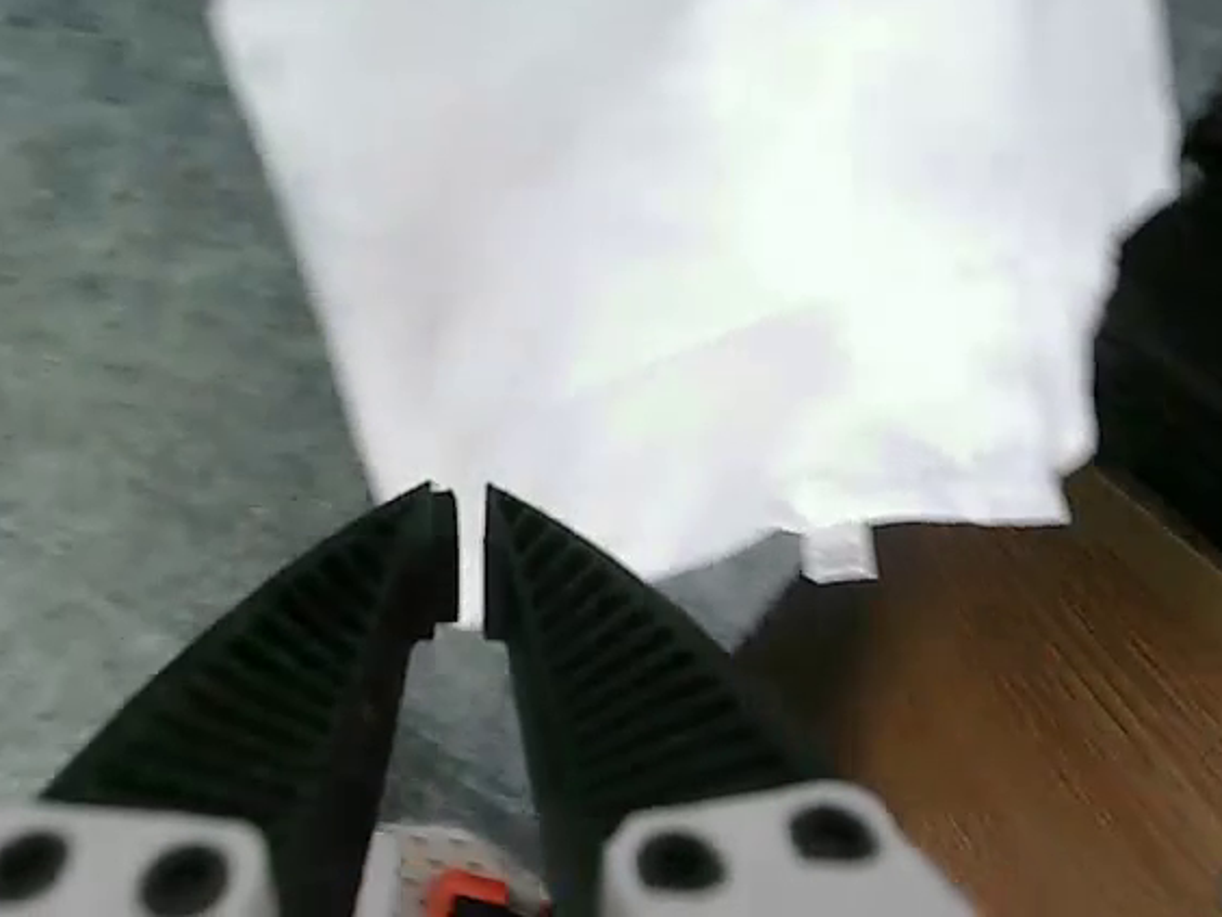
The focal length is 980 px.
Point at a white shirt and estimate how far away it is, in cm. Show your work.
Location: (713, 226)
Opposite edges: (310, 298), (1176, 144)
Size in pixels = sqrt((1176 - 310)**2 + (298 - 144)**2) = 880 px
Actual size ~ 18.5 cm
Distance = focal length * actual size / size in pixels = 980 * 18.5 / 880 = 20.6 cm
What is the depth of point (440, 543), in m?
0.12
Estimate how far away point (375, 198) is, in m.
0.21
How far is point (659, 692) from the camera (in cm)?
9.5
